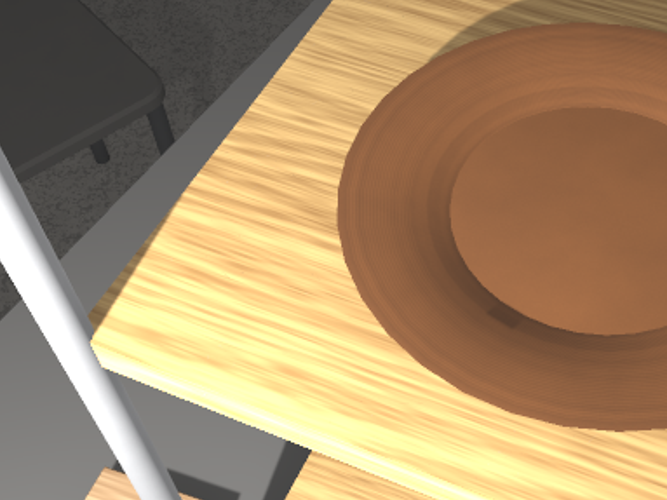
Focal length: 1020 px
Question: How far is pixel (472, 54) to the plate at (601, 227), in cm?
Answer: 10.7 centimetres

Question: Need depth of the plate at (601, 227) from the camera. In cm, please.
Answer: 40.7 centimetres

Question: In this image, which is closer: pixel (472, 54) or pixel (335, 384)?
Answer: Pixel (335, 384)

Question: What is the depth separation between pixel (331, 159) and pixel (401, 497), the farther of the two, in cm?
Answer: 23.2 centimetres

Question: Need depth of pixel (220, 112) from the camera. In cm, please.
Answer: 94.4 centimetres

